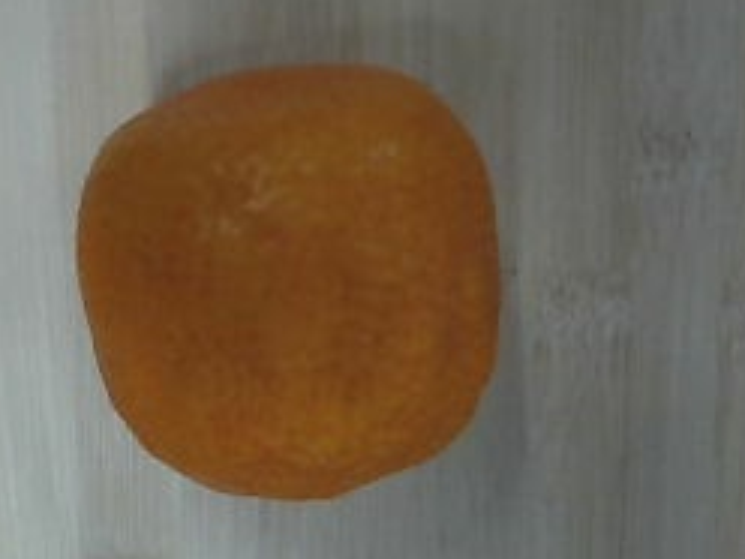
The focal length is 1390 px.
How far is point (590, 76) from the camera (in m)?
0.274
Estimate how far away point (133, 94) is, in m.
0.275
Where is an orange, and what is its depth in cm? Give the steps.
Location: (292, 281)
Edge pixels: (86, 302), (499, 265)
Size in pixels = √((499 − 86)² + (302 − 265)²) = 415 px
Physical size ≈ 6.8 cm
Depth = focal length × physical size ÷ size in pixels = 1390 × 6.8 ÷ 415 = 22.8 cm
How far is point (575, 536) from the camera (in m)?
0.298
